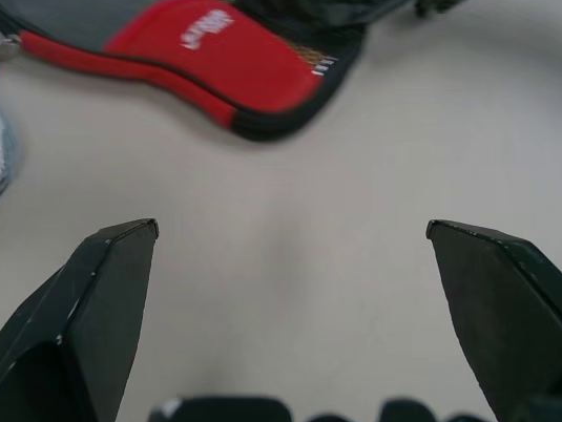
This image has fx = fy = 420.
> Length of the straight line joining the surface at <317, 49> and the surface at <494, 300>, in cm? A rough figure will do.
That's roughly 21 centimetres.
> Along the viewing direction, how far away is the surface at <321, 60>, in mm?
Close to 248 millimetres.
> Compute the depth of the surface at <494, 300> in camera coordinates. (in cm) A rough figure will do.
Roughly 8 centimetres from the viewpoint.
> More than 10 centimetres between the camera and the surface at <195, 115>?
Yes
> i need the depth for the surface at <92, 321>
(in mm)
It's roughly 64 millimetres from the lens.
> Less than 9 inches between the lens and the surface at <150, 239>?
Yes
